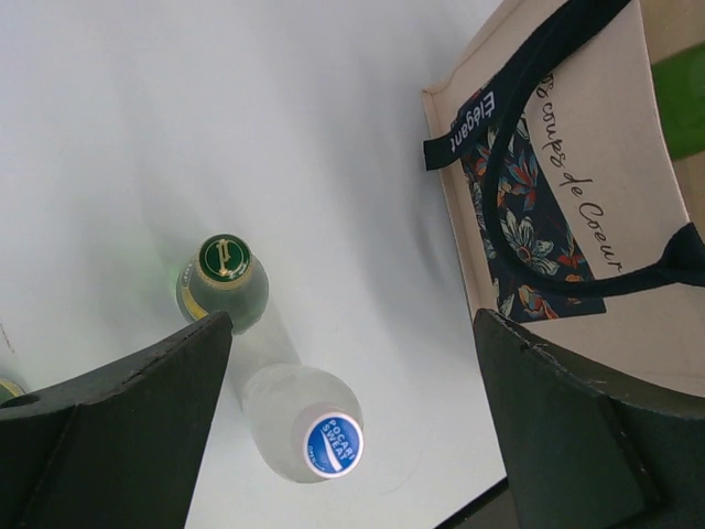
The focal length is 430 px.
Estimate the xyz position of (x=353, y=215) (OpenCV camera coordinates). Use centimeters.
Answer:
(-0.3, -5.4, 44.6)

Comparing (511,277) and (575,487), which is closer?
(575,487)

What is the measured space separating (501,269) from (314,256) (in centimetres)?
18.8

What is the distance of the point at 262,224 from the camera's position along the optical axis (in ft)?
1.36

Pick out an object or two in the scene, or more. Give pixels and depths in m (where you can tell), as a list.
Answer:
- clear blue-capped bottle [317,425]
- green bottle [225,280]: 0.218 m

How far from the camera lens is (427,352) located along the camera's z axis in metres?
0.44

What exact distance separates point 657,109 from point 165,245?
1.237 feet

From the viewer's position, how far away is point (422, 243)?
18.27 inches

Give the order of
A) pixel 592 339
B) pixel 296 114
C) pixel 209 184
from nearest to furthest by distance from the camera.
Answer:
pixel 592 339
pixel 209 184
pixel 296 114

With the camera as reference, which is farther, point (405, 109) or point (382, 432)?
point (405, 109)

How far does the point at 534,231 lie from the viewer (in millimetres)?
373

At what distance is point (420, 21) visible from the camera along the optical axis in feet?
1.72

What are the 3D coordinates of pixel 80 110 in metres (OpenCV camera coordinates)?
(-0.250, -0.142, 0.387)

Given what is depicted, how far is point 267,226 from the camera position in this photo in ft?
1.37

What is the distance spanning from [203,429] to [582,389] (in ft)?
0.33

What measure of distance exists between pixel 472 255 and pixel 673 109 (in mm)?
226

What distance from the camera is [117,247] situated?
0.37 metres

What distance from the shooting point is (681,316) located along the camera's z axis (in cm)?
25.7
